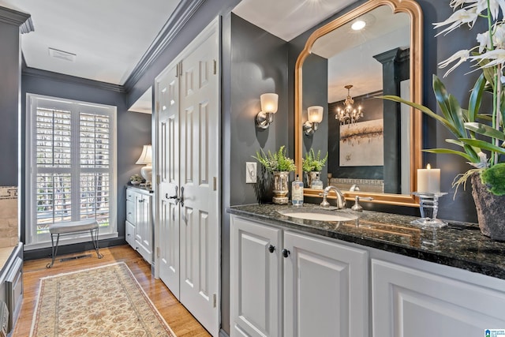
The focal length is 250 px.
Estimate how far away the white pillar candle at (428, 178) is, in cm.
110.8
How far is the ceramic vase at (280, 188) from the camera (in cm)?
179.8
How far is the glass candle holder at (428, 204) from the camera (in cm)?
111.4
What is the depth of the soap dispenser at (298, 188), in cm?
172.9
